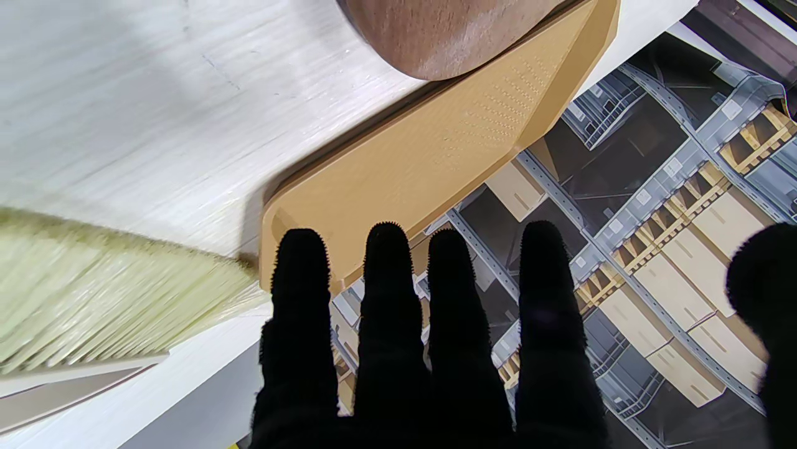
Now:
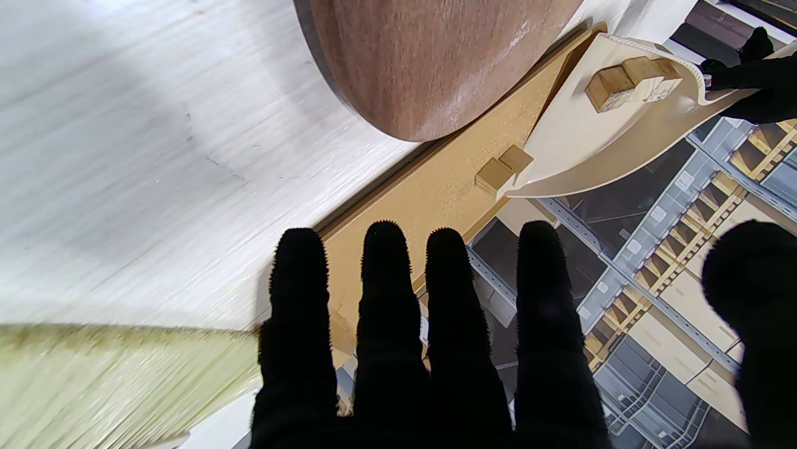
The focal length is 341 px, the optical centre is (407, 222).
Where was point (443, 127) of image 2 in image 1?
[445, 68]
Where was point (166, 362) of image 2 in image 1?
[149, 274]
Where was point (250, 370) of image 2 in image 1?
[233, 297]
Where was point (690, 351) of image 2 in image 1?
[654, 328]
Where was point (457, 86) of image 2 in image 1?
[465, 23]
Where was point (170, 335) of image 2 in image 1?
[155, 246]
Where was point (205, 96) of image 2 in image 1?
out of view
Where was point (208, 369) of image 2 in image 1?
[191, 289]
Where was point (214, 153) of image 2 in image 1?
[209, 52]
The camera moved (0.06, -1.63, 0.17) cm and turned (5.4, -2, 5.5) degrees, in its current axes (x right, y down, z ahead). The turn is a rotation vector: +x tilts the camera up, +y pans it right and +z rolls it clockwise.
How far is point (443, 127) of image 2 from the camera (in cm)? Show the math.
Match in image 1: (445, 68)
Lens distortion: small
Without the rotation = (445, 68) rotated by (-5.4, 2, -5.5) degrees = (442, 101)
Shift in y = 101 - 127 = -26 px
Pixels from centre = 101 - 222 = -121 px
Depth = (focal length * move down - pixels from centre * move ahead) / shift = (341 * (-1.63) - (-121) * 0.17) / (-26) = (-555.83 - (-20.57)) / (-26) = -535.26 / (-26) = 20.6 cm
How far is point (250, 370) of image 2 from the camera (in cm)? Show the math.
Match in image 1: (233, 297)
Lens distortion: small
Without the rotation = (233, 297) rotated by (-5.4, 2, -5.5) degrees = (253, 346)
Shift in y = 346 - 370 = -24 px
Pixels from centre = 346 - 222 = 124 px
Depth = (focal length * move down - pixels from centre * move ahead) / shift = (341 * (-1.63) - 124 * 0.17) / (-24) = (-555.83 - 21.08) / (-24) = -576.91 / (-24) = 24.0 cm
